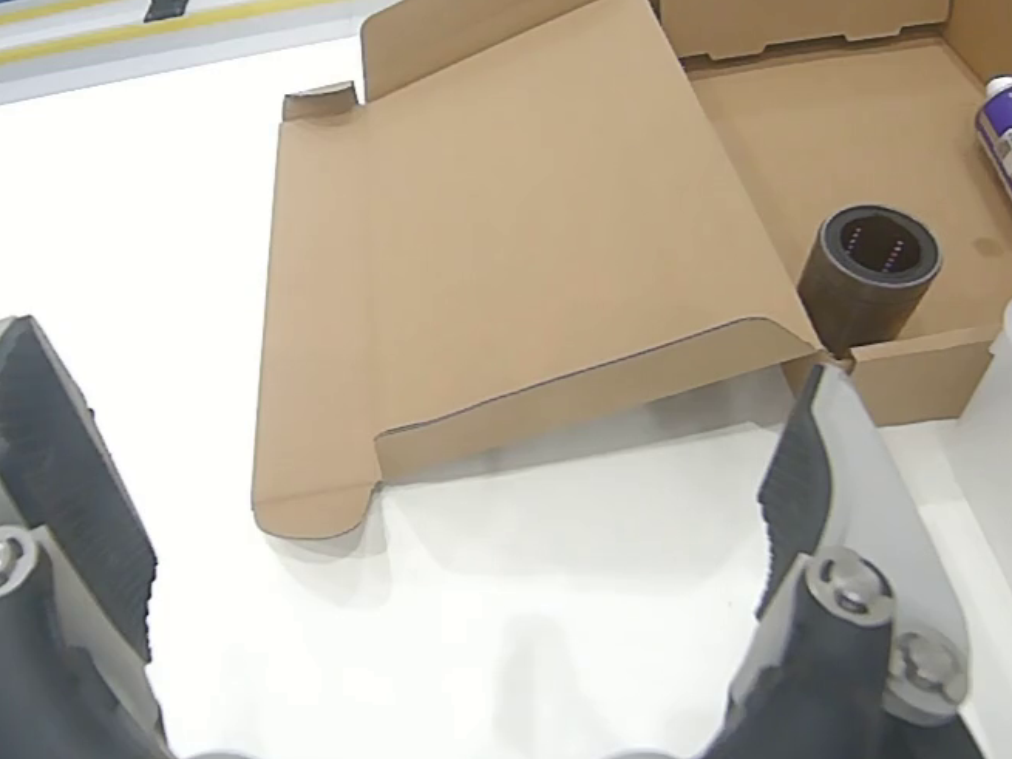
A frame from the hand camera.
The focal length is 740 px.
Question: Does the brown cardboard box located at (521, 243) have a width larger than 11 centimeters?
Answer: Yes.

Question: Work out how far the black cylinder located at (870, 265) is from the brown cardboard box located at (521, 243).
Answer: 16.7 centimeters.

